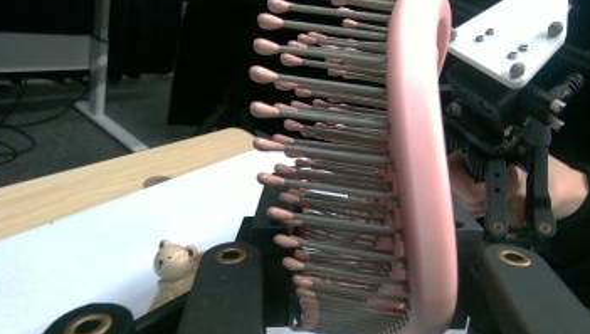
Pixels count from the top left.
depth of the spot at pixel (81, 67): 169 cm
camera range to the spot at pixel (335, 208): 8 cm
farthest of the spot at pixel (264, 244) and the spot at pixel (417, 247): The spot at pixel (264, 244)
